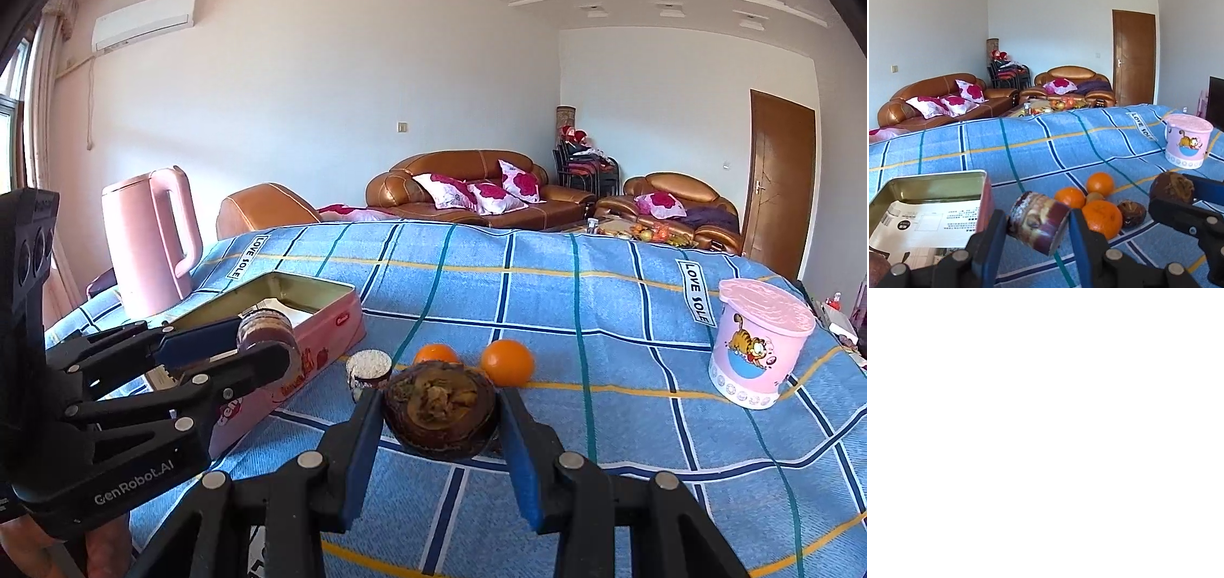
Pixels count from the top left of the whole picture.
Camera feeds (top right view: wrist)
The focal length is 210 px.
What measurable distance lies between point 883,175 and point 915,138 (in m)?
0.097

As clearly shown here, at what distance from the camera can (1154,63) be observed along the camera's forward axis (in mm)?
3644

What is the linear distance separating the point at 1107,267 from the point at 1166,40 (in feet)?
14.108

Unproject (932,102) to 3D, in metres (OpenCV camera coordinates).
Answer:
(-1.213, -0.466, 2.004)

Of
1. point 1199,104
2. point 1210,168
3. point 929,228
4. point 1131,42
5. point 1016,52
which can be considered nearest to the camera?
point 929,228

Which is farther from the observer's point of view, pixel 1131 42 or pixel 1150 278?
pixel 1131 42

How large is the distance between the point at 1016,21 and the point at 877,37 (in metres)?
2.874

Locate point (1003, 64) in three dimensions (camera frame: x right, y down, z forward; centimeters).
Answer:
(-79.7, -150.8, 376.0)

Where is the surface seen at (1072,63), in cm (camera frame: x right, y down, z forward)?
(52.3, -160.9, 395.8)

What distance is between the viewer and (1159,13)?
3177 mm

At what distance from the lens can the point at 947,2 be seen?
2.687m

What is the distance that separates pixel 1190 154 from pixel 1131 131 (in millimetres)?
145

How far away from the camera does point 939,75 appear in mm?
2845

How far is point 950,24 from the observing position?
2876 mm

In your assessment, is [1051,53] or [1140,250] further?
[1051,53]

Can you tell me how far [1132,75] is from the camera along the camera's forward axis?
3841 millimetres

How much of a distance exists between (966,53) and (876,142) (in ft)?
12.032

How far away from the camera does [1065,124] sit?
42.1 centimetres

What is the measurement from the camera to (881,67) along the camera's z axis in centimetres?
181.3

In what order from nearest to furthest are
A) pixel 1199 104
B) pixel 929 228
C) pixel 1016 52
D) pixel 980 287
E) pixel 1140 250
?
pixel 980 287, pixel 1140 250, pixel 929 228, pixel 1199 104, pixel 1016 52

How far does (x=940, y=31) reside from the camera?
270.7 cm

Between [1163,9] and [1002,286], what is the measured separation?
4.546 meters
